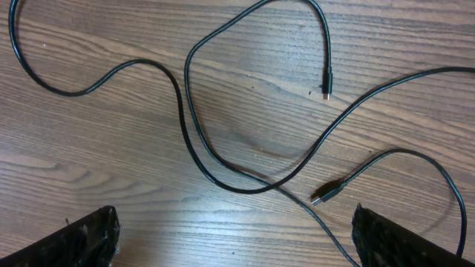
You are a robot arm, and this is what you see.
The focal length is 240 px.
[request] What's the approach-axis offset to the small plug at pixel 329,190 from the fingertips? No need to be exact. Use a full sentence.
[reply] Along the tool axis, the small plug at pixel 329,190 sits beyond the tool tip by 16 cm.
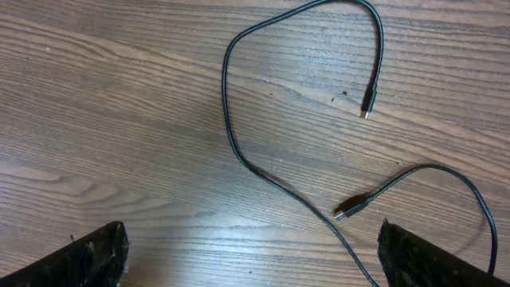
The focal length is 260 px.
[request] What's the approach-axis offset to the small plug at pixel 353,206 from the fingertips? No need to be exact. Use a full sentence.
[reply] Along the tool axis, the small plug at pixel 353,206 sits beyond the tool tip by 16 cm.
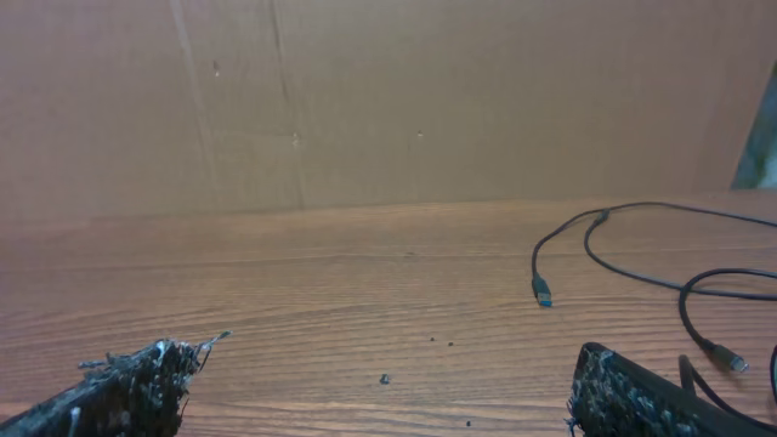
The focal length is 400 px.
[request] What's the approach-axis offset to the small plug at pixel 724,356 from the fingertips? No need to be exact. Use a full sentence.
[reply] Along the tool axis, the small plug at pixel 724,356 sits beyond the tool tip by 17 cm.
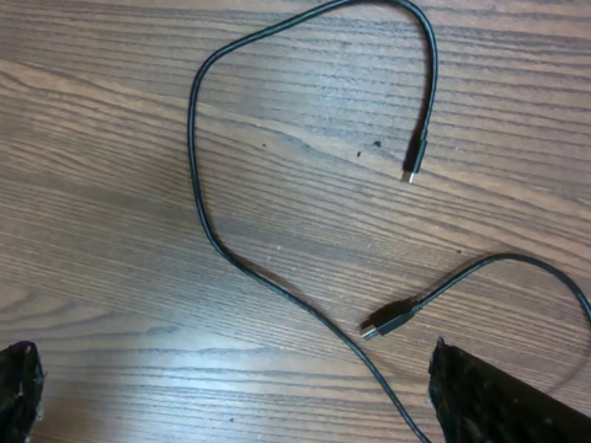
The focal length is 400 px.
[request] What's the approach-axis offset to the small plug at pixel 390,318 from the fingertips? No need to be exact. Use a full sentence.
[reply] Along the tool axis, the small plug at pixel 390,318 sits beyond the tool tip by 16 cm.
